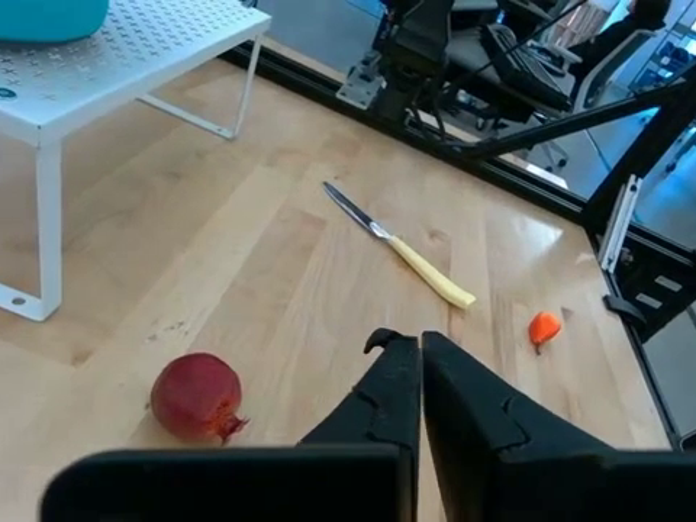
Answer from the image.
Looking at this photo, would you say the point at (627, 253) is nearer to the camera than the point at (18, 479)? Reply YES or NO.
NO
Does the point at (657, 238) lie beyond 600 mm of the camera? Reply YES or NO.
YES
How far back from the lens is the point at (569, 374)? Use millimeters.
436
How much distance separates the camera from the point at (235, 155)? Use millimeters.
513
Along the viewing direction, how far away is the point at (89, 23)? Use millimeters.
259
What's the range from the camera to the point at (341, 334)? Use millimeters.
370
